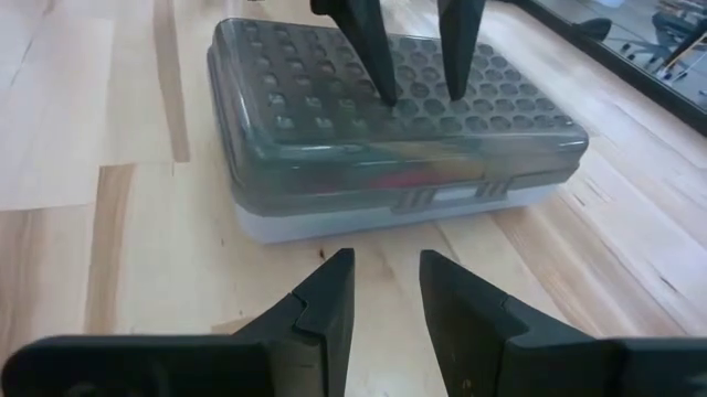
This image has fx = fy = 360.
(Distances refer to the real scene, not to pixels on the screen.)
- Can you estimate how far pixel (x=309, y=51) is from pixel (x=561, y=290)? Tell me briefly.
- About 20.0 centimetres apart.
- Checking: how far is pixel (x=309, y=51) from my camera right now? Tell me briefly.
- Depth: 19.8 centimetres.
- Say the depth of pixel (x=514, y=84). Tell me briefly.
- 23.2 centimetres or so.
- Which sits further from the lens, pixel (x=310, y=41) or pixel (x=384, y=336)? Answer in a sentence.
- I think pixel (x=310, y=41).
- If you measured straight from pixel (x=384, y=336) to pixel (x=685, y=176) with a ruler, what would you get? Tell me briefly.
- Looks like 37.8 centimetres.
